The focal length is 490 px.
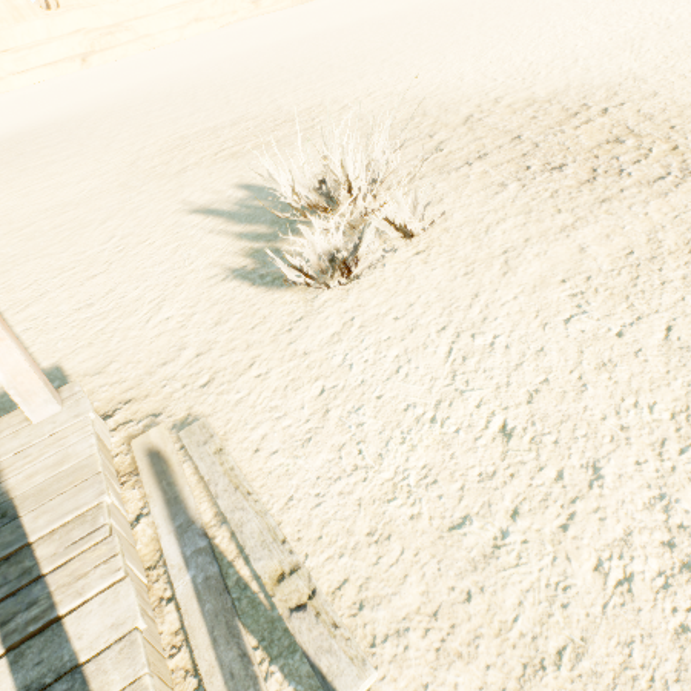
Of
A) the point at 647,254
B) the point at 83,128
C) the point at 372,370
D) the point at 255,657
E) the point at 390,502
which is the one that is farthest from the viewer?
the point at 83,128

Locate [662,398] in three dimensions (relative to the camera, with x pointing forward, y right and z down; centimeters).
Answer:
(264, 167, 28)

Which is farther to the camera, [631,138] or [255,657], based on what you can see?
[631,138]

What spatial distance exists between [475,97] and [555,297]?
6343 mm

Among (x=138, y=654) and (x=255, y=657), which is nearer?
(x=138, y=654)

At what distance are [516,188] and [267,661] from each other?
4.75 m

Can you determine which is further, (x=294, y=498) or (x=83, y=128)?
(x=83, y=128)

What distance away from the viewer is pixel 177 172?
29.6 ft

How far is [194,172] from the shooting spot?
874 centimetres

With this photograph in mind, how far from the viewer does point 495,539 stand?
224 cm

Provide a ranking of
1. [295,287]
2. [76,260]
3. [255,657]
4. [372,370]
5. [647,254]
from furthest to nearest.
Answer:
1. [76,260]
2. [295,287]
3. [647,254]
4. [372,370]
5. [255,657]

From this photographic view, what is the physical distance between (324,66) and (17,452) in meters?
16.5

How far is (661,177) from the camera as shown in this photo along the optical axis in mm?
4592

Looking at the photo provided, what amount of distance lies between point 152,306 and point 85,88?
43973 millimetres

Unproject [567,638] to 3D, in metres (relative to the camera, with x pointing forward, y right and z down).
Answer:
(1.89, 0.83, 1.09)

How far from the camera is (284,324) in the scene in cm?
404

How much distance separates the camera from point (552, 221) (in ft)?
14.4

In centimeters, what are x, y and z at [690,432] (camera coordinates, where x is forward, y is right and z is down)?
(245, 168, 42)

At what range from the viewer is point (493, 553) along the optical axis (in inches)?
86.4

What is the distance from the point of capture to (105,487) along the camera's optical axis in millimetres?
2423

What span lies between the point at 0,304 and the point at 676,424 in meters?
6.73

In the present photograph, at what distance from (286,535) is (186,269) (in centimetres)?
371

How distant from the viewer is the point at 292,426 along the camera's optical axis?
10.1 feet
